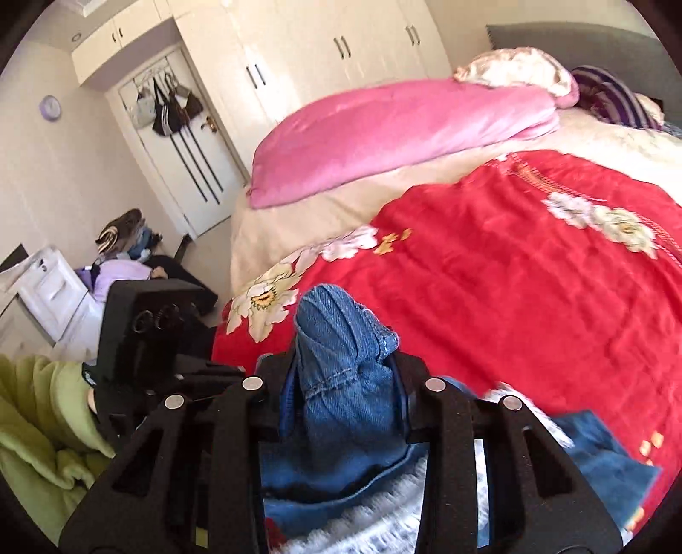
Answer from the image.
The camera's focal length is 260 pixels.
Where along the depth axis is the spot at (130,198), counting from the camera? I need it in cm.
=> About 169.4 centimetres
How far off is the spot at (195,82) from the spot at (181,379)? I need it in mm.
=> About 2835 millimetres
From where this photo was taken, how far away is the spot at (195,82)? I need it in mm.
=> About 1784 millimetres
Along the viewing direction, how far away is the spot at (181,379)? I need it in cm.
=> About 16.8 centimetres
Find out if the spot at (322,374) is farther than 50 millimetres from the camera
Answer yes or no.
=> Yes
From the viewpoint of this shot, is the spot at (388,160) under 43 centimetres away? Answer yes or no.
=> No
